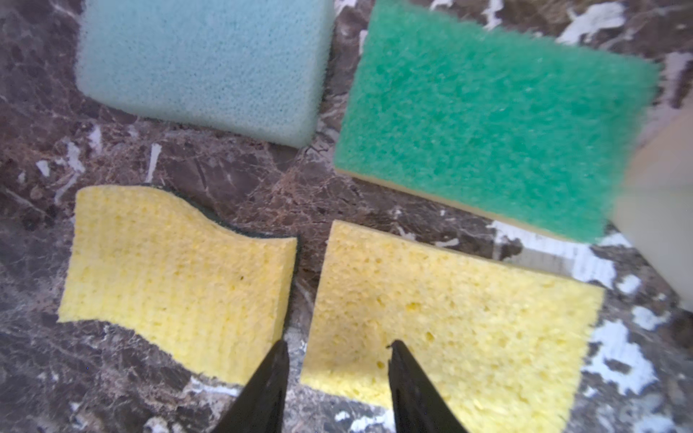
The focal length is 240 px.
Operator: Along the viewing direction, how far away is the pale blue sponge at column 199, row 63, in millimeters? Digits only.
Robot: 108
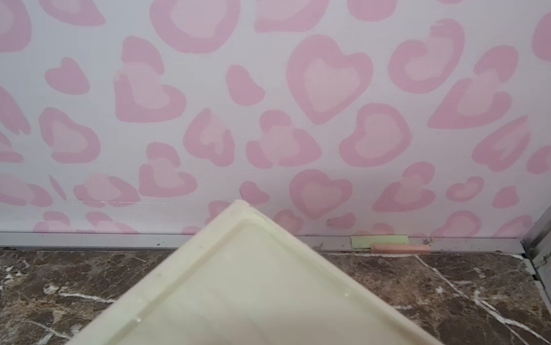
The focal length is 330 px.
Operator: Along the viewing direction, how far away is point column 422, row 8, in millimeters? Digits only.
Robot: 263
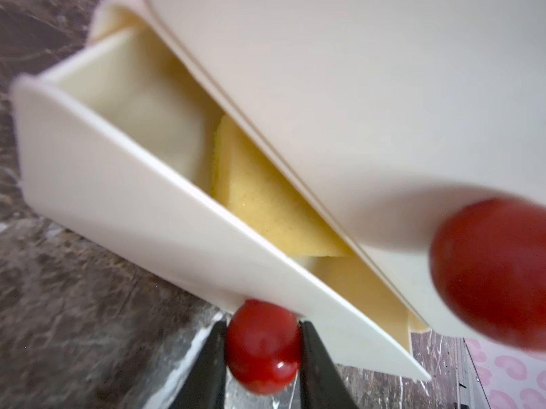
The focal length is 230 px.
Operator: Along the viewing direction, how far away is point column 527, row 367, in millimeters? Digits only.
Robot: 558
